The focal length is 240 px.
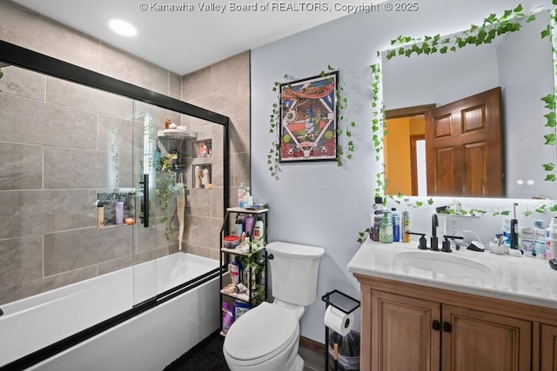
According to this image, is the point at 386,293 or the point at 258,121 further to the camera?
the point at 258,121

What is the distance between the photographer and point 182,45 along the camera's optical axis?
2.14 m

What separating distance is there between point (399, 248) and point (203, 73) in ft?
8.08

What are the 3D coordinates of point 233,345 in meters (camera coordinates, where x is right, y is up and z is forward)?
(-0.24, -0.86, 1.27)

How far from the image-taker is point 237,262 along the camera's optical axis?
2020 mm

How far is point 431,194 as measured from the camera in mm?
1493

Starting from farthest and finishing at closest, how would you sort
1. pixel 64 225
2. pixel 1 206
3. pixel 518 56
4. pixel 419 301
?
1. pixel 64 225
2. pixel 1 206
3. pixel 518 56
4. pixel 419 301

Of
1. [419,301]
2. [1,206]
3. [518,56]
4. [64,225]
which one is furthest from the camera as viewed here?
[64,225]

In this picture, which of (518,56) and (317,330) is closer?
(518,56)

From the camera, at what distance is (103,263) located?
2039mm

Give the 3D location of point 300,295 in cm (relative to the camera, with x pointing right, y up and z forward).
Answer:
(16, -79, 170)

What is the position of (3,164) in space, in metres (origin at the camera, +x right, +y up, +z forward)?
(-1.82, 0.14, 1.57)

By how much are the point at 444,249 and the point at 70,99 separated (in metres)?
2.79

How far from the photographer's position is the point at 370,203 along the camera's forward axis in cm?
166

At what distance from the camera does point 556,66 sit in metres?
1.20

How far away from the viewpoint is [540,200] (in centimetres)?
123

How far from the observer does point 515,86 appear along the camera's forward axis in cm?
128

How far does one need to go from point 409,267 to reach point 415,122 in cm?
94

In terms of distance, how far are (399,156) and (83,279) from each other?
259 cm

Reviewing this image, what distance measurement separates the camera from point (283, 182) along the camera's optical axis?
201cm

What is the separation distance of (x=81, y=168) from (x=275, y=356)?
202 cm

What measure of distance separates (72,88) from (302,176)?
1910 millimetres

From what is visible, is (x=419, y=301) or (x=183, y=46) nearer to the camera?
(x=419, y=301)
